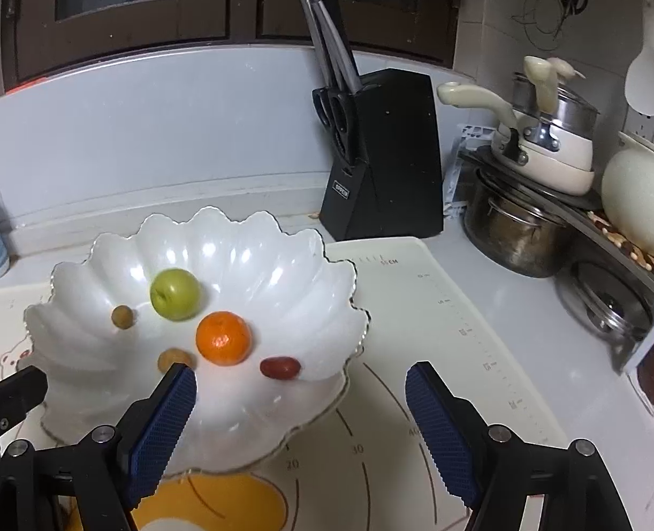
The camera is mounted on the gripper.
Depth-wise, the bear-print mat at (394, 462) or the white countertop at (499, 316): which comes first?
Going with the bear-print mat.

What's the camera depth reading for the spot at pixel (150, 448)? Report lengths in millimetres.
It's 68 mm away.

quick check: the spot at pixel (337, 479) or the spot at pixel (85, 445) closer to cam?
Pretty sure it's the spot at pixel (85, 445).

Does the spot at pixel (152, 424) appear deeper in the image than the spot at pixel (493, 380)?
No.

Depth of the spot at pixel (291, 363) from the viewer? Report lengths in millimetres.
Roughly 249 mm from the viewpoint.

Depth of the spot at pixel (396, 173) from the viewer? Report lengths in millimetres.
388 mm from the camera.

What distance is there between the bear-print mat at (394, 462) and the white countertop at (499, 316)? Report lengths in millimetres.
About 230 mm apart.

